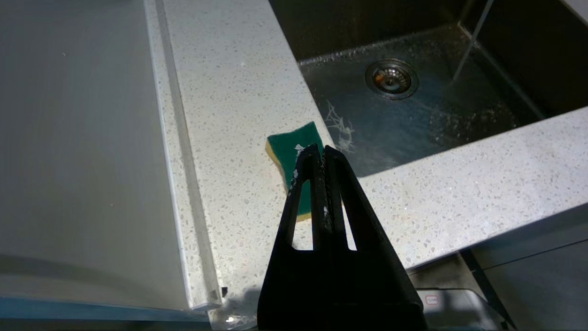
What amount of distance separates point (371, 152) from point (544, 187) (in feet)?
0.95

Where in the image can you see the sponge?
(295,139)

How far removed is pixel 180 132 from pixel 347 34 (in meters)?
0.50

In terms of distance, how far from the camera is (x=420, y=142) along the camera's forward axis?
0.58 meters

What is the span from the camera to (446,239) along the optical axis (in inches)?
11.10

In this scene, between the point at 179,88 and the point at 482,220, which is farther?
the point at 179,88

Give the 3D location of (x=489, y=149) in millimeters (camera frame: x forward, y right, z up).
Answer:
(326, 210, 17)

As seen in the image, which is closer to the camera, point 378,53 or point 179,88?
point 179,88

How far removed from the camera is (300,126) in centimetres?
34.7

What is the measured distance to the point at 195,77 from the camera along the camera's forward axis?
38.8 cm

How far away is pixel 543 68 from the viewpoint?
567 millimetres

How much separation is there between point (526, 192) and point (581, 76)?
1.200 ft

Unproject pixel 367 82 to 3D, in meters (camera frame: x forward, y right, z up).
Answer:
(0.656, 0.158, 0.178)

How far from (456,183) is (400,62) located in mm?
455

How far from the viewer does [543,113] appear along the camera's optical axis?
585mm

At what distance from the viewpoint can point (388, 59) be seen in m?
0.69

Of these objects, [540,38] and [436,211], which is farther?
[540,38]

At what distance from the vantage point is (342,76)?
670 millimetres
